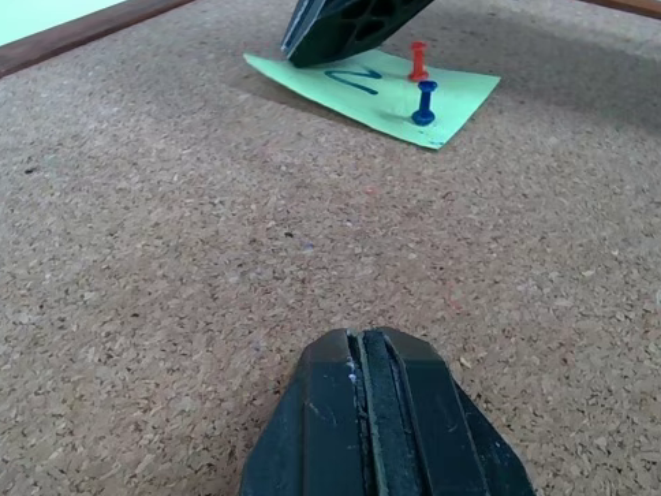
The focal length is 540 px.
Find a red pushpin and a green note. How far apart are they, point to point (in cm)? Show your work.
Red pushpin: at (417, 47), depth ≈ 18.5 cm
Green note: at (365, 88), depth ≈ 18.6 cm
Gap across the image ≈ 2.3 cm
Depth gap = 18.6 − 18.5 = 0.1 cm
Straight-line distance = √(gap across the image² + depth gap²) = √(2.3² + 0.1²) = 2.3 cm
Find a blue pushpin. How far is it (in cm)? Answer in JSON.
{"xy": [424, 115], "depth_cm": 17.2}
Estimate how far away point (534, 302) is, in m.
0.12
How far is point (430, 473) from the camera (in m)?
0.06
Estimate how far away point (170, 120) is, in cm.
17.1
